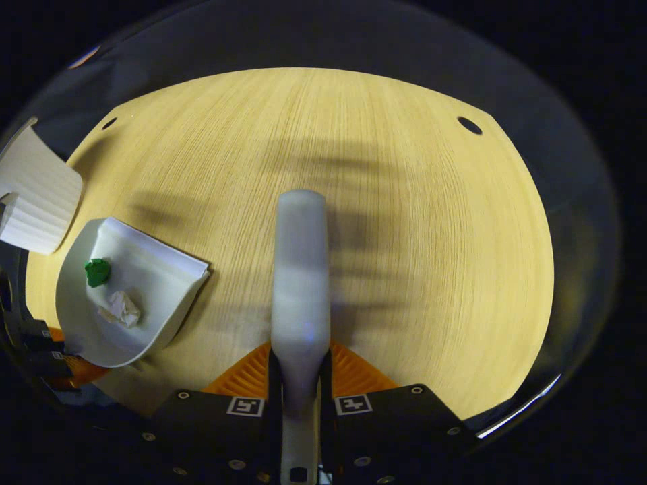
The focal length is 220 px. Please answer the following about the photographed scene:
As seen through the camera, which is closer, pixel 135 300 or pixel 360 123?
pixel 135 300

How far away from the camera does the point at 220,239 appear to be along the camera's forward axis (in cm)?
17.1

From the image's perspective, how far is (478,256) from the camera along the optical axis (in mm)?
181

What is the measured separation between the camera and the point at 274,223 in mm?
178

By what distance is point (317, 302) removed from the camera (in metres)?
0.114

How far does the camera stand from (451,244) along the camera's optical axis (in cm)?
18.3

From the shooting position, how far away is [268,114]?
223 millimetres

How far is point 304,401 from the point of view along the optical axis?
0.097m

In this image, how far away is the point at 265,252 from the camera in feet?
0.559

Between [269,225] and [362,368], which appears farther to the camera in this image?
[269,225]

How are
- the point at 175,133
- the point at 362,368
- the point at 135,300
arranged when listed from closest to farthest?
the point at 362,368 → the point at 135,300 → the point at 175,133

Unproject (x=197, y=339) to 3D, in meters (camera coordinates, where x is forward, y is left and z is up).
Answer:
(0.145, 0.105, -0.096)

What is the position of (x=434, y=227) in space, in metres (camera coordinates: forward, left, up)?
(0.187, -0.107, 0.017)

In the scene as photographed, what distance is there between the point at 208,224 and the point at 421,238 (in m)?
0.194

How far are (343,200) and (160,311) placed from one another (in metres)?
0.205

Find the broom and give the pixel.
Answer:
(300, 283)

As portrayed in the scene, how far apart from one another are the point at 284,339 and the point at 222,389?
4.7 centimetres

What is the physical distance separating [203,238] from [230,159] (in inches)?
3.96
